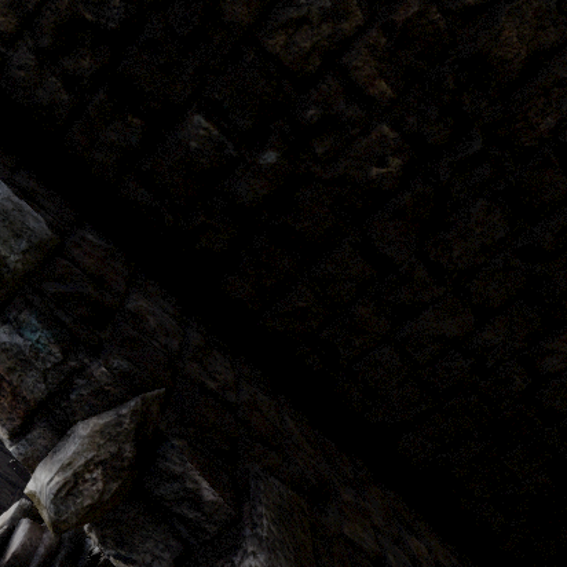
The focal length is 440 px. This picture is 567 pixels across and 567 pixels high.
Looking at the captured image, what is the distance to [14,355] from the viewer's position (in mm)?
2020

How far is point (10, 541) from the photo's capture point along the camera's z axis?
474 centimetres

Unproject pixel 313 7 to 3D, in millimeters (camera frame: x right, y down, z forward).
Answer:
(167, -1659, 2933)

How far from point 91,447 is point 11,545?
430 cm

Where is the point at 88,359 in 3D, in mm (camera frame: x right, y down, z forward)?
(-916, 366, 1979)

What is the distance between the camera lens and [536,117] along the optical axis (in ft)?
10.8

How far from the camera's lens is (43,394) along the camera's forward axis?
79.3 inches

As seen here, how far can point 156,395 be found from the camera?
6.68 feet

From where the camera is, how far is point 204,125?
121 inches

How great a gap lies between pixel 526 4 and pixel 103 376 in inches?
132

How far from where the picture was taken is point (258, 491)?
217cm

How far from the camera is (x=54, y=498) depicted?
5.71 feet

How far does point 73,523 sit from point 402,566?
7.79 ft

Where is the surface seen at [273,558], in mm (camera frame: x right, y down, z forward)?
(-46, 1250, 1865)

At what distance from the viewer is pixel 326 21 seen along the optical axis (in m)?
2.97
